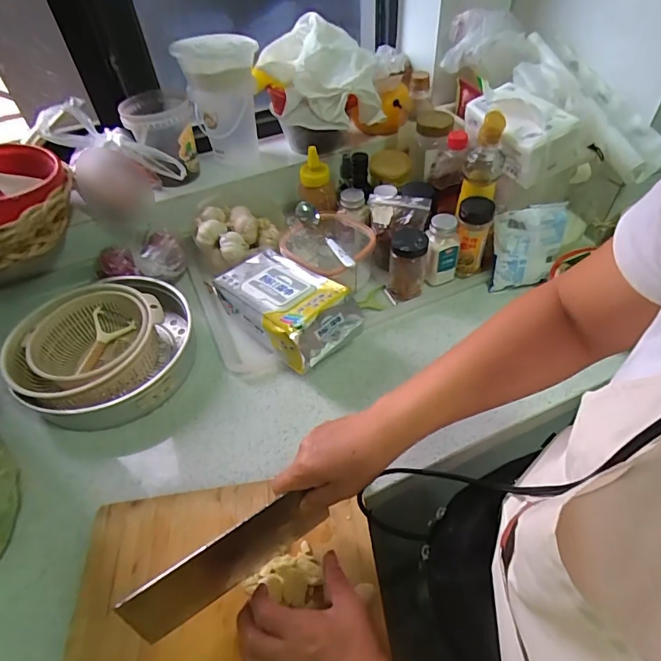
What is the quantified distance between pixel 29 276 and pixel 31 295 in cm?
3.5

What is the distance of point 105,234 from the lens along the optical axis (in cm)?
79.3

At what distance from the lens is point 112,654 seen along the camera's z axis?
42.8 centimetres

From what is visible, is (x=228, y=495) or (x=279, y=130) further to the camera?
(x=279, y=130)

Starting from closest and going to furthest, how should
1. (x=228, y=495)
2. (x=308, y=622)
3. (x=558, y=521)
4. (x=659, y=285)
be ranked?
(x=558, y=521) < (x=659, y=285) < (x=308, y=622) < (x=228, y=495)

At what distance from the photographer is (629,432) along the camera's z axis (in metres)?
0.224

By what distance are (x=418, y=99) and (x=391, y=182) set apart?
147 millimetres

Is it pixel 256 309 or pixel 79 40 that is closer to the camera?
pixel 256 309

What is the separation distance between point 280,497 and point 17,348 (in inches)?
18.05

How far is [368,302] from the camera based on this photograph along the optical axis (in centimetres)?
73.8

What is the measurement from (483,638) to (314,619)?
0.139 meters

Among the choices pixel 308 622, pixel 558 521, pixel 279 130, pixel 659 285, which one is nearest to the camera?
pixel 558 521

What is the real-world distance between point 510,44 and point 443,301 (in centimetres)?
44.8

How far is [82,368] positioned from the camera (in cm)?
64.6

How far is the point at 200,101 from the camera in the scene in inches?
29.93

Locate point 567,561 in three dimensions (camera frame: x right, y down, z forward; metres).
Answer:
(0.091, 0.089, 0.169)

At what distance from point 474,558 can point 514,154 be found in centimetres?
55.8

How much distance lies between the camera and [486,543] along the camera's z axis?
37.5cm

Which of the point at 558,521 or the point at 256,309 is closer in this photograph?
the point at 558,521

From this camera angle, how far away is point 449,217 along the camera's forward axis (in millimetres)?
715

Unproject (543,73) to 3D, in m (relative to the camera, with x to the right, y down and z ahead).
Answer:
(0.343, -0.413, 0.708)

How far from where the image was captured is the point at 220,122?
79.5 cm

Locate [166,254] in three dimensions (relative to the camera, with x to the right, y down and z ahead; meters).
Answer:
(-0.283, -0.132, 0.761)
